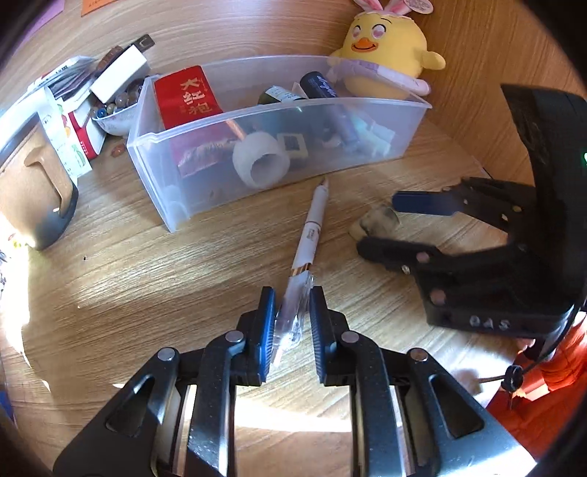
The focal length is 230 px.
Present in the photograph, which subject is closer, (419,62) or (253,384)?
(253,384)

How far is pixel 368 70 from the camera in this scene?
23.1 centimetres

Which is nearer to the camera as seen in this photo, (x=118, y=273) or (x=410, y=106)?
(x=118, y=273)

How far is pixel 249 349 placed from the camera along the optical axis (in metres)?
0.076

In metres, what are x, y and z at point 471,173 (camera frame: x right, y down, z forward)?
(0.258, -0.092, 0.242)

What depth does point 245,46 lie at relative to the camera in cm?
25.2

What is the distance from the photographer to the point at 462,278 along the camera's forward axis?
0.288 ft

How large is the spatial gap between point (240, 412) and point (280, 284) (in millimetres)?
81

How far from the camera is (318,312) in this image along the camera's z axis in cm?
9.4

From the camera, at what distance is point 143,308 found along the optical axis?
116 millimetres

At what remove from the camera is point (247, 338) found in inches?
3.18

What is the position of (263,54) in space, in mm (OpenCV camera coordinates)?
(-48, -299, 277)

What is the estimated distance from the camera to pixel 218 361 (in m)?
0.064

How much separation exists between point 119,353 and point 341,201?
199 millimetres

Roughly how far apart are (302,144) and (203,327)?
0.449 feet

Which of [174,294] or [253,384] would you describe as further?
[174,294]

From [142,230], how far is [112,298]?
0.059 meters

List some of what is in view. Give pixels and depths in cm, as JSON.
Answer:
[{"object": "wooden desk", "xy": [121, 279], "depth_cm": 12.4}, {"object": "bin", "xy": [279, 106], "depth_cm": 11.5}, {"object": "pen", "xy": [310, 235], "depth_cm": 14.7}]
